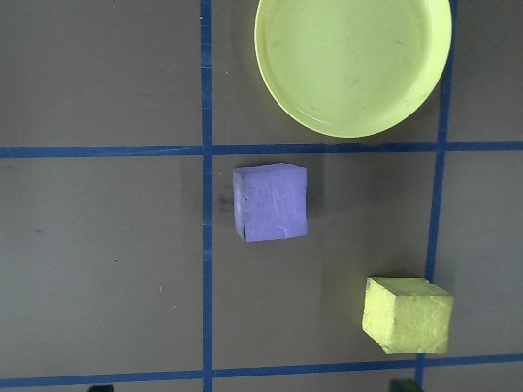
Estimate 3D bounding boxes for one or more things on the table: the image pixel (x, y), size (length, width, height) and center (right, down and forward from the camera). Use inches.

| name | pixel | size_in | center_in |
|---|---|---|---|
| yellow cube | [403, 314] | [2.6, 2.4, 2.5] | [5.5, 4.6, 18.4] |

